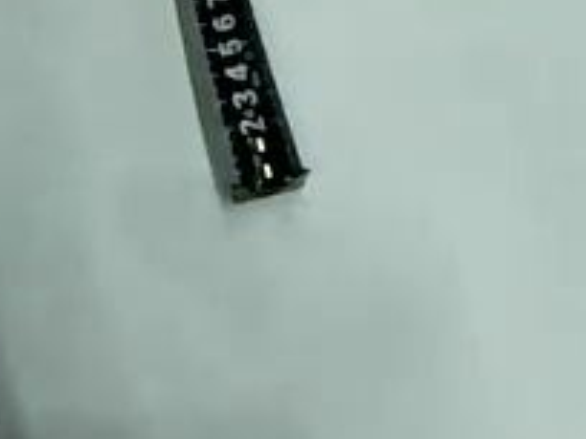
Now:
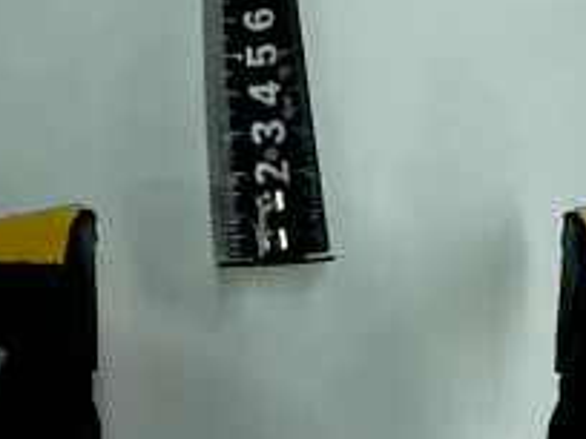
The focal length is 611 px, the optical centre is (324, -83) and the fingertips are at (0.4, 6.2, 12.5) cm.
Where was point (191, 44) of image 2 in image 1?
[178, 69]
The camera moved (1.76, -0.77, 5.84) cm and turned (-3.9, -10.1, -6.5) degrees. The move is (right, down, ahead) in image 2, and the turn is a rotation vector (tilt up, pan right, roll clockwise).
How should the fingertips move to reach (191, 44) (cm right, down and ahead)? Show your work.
In image 1: (178, 69)
Lens distortion: small
With the camera's turn undone = (178, 69) rotated by (3.9, 10.1, 6.5) degrees = (276, 11)
Parallax in x = 276 - 191 = 85 px
Pixels from centre = 276 - 324 = -48 px
Depth = (focal length * move right - pixels from centre * move ahead) / parallax = (611 * 1.76 - (-48) * 5.84) / 85 = (1075.36 - (-280.32)) / 85 = 1355.68 / 85 = 15.9 cm
Right of the camera = (x - centre x) * depth / focal length = (191 - 324) * 15.9 / 611 = -3.5 cm
Down from the camera = (y - centre y) * depth / focal length = (44 - (-83)) * 15.9 / 611 = 3.3 cm
Offset = (right, down, depth) - fingertips = (-3.5, 3.3, 15.9) - (0.4, 6.2, 12.5) = (-3.9, -2.9, 3.4) cm
Is that point where the fingertips would close? no
